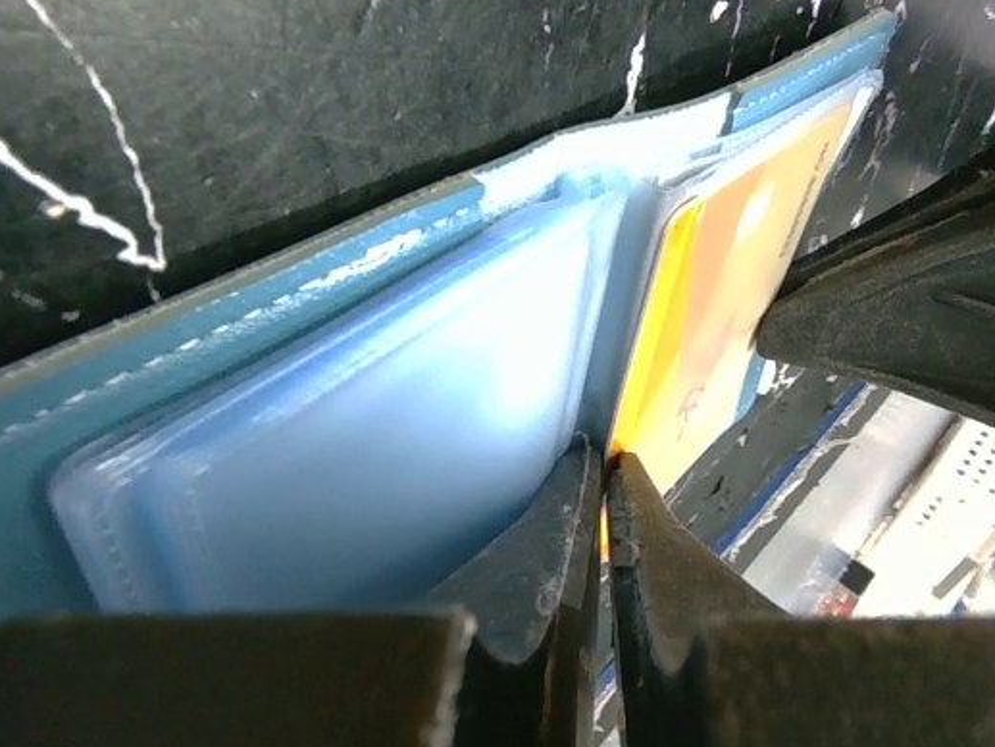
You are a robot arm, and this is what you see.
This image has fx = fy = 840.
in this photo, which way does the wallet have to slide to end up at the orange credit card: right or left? right
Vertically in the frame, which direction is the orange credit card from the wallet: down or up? up
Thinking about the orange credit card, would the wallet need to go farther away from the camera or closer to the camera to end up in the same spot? farther
